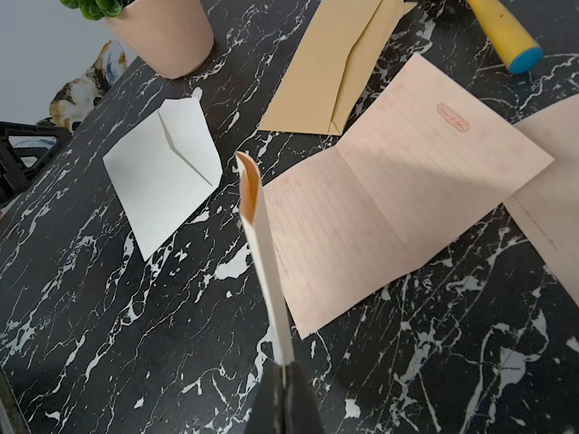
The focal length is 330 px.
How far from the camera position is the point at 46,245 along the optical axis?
0.451 meters

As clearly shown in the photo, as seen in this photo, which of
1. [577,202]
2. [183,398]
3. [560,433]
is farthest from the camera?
[183,398]

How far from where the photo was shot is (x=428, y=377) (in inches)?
8.52

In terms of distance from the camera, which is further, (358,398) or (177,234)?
(177,234)

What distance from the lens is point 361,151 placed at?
308mm

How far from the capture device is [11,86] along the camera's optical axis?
54.3 cm

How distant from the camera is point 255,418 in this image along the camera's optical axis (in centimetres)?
7.8

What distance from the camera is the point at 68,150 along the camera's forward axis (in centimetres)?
54.6

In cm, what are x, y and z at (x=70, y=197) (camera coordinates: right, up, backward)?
(-31.9, 2.8, -48.0)

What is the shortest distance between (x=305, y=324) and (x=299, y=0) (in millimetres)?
427

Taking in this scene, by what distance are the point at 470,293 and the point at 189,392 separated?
0.224 metres

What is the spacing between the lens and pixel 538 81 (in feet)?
0.889

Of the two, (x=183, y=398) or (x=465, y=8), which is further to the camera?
(x=465, y=8)

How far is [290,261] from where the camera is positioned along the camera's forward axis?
0.287m

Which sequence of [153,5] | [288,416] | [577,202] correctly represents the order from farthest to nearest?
[153,5] > [577,202] > [288,416]

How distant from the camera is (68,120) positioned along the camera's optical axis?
0.622 meters

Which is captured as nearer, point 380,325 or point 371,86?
point 380,325

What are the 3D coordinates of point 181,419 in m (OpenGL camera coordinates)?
(-0.085, -0.146, -0.270)

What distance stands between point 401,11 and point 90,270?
0.442 meters

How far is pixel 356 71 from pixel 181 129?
9.36 inches

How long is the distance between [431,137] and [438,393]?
17.0cm

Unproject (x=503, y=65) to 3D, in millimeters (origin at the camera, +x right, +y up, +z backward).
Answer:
(191, 127, -290)

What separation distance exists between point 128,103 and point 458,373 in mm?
563
